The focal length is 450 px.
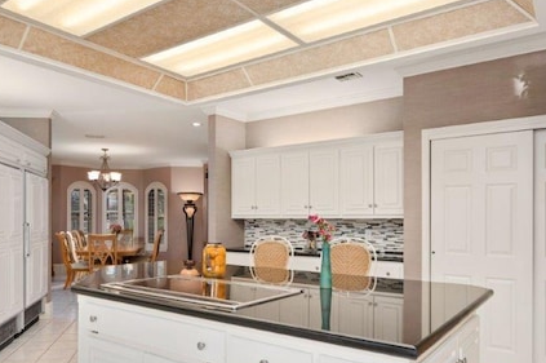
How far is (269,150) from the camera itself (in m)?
5.55

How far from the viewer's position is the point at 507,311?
3.73 meters

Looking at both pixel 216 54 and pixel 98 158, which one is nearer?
pixel 216 54

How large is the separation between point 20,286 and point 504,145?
185 inches

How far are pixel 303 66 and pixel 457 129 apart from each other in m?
1.40

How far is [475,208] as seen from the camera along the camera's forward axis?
12.8 feet

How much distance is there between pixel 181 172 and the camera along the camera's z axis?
10884 mm

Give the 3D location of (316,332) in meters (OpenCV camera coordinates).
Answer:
(0.14, 0.48, 1.40)

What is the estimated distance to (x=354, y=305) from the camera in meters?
1.83

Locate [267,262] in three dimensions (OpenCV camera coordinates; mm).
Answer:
(-46, 638, 3478)

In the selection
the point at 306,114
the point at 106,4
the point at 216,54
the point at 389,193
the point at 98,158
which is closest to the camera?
the point at 106,4

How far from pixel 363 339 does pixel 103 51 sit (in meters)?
3.09

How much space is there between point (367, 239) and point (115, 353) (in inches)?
147

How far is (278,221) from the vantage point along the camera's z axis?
578 cm

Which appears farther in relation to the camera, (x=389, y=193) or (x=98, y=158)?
(x=98, y=158)

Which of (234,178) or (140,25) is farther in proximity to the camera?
(234,178)

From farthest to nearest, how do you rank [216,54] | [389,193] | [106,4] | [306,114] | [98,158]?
[98,158] > [306,114] > [389,193] > [216,54] > [106,4]

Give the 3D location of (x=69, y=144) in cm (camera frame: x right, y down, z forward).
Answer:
(-360, -66, 766)

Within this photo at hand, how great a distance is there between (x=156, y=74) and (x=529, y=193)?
3.24m

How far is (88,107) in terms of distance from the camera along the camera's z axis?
534cm

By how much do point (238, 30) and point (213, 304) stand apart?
2.33 meters

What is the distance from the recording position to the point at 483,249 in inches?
151

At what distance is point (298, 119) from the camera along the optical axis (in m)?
5.69
